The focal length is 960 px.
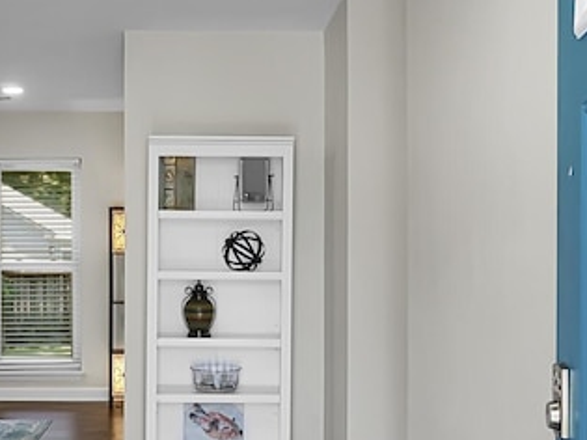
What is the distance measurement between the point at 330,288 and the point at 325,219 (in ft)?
1.32

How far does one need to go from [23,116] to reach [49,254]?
126 cm

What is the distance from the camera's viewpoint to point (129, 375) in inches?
207

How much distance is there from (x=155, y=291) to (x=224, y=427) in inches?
34.7

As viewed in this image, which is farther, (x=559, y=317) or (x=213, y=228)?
(x=213, y=228)

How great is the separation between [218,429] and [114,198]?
147 inches

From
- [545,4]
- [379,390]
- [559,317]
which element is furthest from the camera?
[379,390]

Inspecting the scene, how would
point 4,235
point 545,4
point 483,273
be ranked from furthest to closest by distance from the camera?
1. point 4,235
2. point 483,273
3. point 545,4

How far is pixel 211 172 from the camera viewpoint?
5.28 m

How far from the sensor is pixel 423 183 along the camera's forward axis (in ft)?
10.8

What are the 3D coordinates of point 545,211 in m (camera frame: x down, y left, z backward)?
(-0.02, -0.55, -2.19)

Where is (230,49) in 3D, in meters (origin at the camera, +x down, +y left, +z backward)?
(-0.95, 0.36, -5.39)

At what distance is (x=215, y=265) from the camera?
533cm

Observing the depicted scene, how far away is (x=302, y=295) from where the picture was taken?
5.39 metres

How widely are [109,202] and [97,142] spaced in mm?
542

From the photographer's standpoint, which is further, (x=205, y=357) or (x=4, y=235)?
(x=4, y=235)

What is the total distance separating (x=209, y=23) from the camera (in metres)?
5.18

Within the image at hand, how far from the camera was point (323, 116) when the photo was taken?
5417 mm

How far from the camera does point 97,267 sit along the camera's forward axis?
8.49 m

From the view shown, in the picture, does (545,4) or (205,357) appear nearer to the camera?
(545,4)

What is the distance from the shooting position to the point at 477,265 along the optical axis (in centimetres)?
270

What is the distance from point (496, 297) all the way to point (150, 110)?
3.19 meters

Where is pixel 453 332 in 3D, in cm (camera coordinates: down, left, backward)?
(34, -48, -293)
